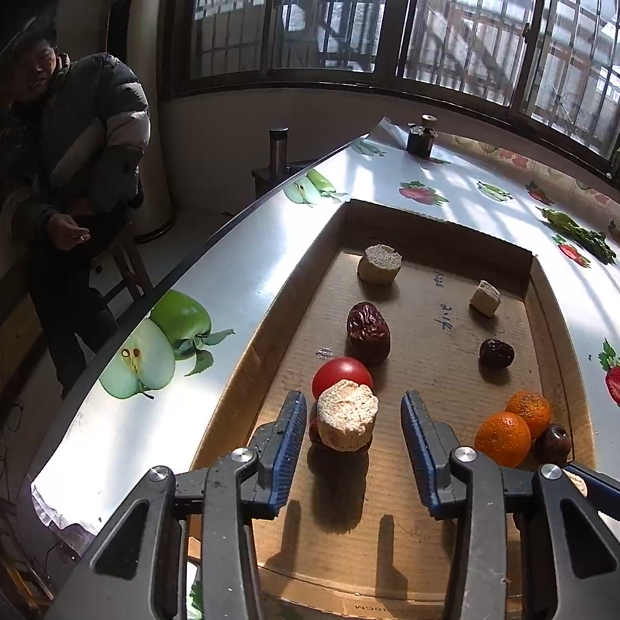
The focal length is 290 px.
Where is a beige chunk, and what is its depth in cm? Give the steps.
Pixel: (348, 405)
Opposite edges: (317, 409), (373, 422)
Apparent size = √((373 − 317)² + (422 − 409)²) = 57 px
Real size ≈ 2.5 cm
Depth = focal length × real size ÷ apparent size = 290 × 2.5 ÷ 57 = 12.7 cm
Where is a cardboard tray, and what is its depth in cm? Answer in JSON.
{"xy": [354, 543], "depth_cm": 11.5}
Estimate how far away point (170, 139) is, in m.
1.287
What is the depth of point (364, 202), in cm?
26.8
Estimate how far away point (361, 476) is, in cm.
13.9
